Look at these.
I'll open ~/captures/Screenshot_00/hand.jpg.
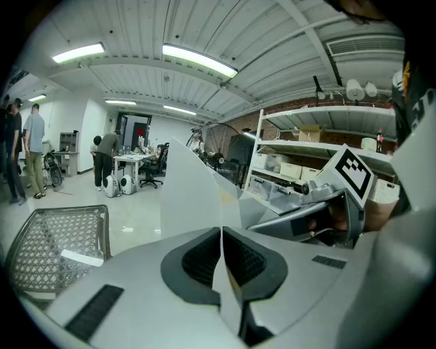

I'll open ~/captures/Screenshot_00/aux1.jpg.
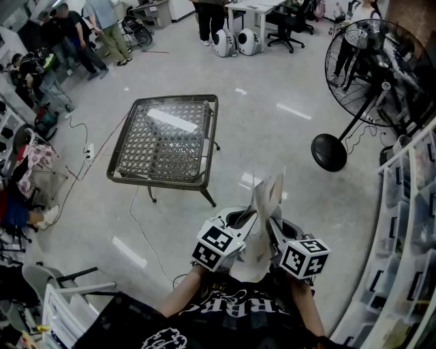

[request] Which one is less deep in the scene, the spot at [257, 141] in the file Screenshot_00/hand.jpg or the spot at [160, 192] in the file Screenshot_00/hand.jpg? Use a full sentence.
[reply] That would be the spot at [257, 141] in the file Screenshot_00/hand.jpg.
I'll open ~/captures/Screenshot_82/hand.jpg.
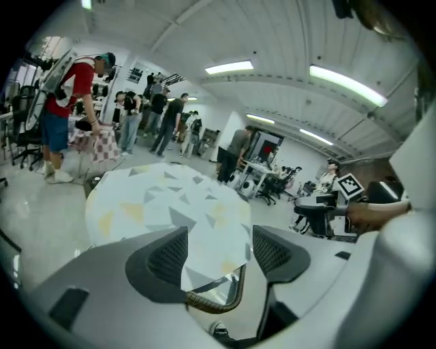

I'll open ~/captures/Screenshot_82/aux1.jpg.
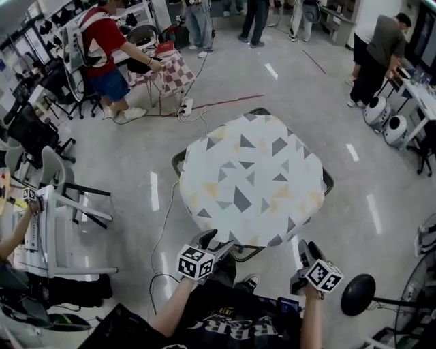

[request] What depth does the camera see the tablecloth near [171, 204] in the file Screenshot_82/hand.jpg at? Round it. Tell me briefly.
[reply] Looks like 0.4 m.
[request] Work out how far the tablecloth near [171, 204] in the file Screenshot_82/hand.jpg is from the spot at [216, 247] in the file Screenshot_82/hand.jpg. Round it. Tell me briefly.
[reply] I'd say 0.2 m.
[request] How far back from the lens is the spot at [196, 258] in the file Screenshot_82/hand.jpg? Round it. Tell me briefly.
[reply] Roughly 0.2 m.
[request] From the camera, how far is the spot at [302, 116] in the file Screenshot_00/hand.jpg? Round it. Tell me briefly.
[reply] 1.0 m from the camera.
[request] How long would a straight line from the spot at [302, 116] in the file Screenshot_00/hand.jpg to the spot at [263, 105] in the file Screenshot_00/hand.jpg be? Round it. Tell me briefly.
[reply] approx 1.4 m
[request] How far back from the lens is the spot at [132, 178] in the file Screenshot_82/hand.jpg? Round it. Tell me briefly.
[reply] Close to 0.4 m.
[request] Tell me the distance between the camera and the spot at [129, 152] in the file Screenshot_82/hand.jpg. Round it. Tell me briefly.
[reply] Somewhere near 1.9 m.
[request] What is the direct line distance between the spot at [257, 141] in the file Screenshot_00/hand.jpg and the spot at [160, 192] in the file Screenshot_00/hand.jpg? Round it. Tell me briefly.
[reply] 2.4 m or so.
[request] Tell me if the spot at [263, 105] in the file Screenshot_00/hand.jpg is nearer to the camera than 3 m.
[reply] Yes.
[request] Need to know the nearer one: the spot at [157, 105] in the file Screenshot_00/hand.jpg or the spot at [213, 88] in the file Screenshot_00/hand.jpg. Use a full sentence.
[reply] The spot at [213, 88] in the file Screenshot_00/hand.jpg is in front.
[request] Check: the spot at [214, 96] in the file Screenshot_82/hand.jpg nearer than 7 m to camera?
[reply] Yes.
